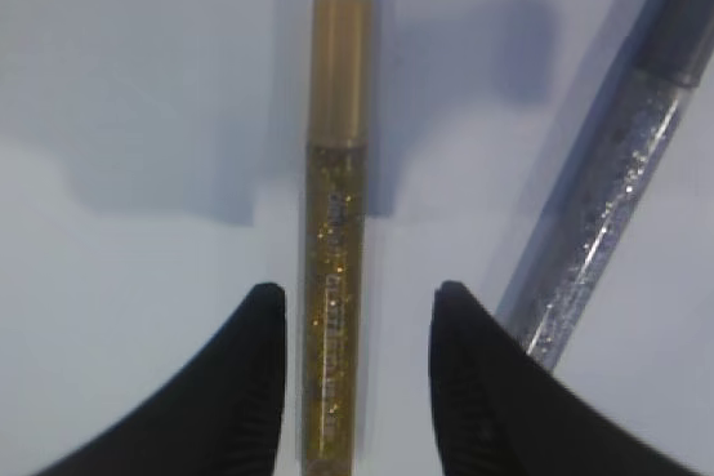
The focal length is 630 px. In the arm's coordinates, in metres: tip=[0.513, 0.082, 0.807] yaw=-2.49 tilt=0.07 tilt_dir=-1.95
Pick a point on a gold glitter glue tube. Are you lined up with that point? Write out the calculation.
Gold glitter glue tube: at (335, 259)
Going straight down, the gripper lands at: (352, 257)
Offset right in the picture ≈ -0.004 m
Offset up in the picture ≈ 0.000 m
Picture right, in the arm's axes = (cos(yaw), sin(yaw)) = (cos(-2.49), sin(-2.49)) = (-0.795, -0.606)
Picture up, in the arm's axes = (-sin(yaw), cos(yaw)) = (0.606, -0.795)
Move = offset right × picture right + offset up × picture up = -0.004 × (-0.795, -0.606) + 0.000 × (0.606, -0.795) = (0.003, 0.002) m
New position = tip + move = (0.513, 0.082) + (0.003, 0.002) = (0.516, 0.084) m
Distance to move = √(0.003² + 0.002²) = 0.004 m
Lined up (within 0.02 m)? 0.004 < 0.02, so yes
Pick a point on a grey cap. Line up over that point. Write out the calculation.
Grey cap: at (699, 7)
Going straight down, the gripper lands at: (352, 257)
Offset right in the picture ≈ 0.074 m
Offset up in the picture ≈ 0.056 m
Picture right, in the arm's axes = (cos(yaw), sin(yaw)) = (cos(-2.49), sin(-2.49)) = (-0.795, -0.606)
Picture up, in the arm's axes = (-sin(yaw), cos(yaw)) = (0.606, -0.795)
Move = offset right × picture right + offset up × picture up = 0.074 × (-0.795, -0.606) + 0.056 × (0.606, -0.795) = (-0.025, -0.089) m
New position = tip + move = (0.513, 0.082) + (-0.025, -0.089) = (0.488, -0.007) m
Distance to move = √((-0.025)² + (-0.089)²) = 0.092 m
Lined up before the move (within 0.02 m)? 0.092 ≥ 0.02, so no
